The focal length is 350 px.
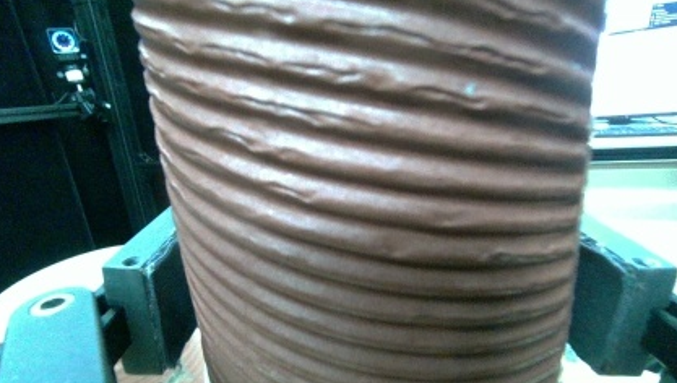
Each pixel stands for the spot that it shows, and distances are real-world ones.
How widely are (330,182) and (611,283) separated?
0.211 feet

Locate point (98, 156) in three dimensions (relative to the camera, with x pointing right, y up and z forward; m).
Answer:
(-0.829, 0.121, 1.204)

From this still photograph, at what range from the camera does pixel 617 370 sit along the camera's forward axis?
0.241 ft

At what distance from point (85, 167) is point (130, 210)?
0.234 metres

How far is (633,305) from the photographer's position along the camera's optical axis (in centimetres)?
6.9

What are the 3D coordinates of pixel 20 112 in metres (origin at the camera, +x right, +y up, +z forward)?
(-0.893, 0.221, 0.978)

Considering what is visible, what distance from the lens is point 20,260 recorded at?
99.2cm

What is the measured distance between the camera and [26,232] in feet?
3.305

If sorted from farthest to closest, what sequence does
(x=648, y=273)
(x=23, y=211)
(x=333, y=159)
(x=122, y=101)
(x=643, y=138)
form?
(x=643, y=138) > (x=122, y=101) > (x=23, y=211) > (x=648, y=273) > (x=333, y=159)

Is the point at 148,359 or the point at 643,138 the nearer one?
the point at 148,359

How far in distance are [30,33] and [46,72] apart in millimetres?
106

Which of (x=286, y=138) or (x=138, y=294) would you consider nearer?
(x=286, y=138)

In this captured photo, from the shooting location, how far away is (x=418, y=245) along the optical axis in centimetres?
4.5

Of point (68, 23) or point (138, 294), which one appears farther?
point (68, 23)

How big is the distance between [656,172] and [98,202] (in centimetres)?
202.9

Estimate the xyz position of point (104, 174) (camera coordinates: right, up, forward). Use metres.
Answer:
(-0.828, 0.061, 1.237)

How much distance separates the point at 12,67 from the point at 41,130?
0.586ft

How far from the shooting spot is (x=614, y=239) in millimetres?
74

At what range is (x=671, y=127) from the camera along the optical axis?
1.471 metres

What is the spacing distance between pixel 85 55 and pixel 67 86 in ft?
0.373

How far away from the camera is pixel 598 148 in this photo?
1.368 meters

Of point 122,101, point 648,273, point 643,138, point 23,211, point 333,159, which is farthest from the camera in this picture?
point 643,138

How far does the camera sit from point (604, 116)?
62.77 inches
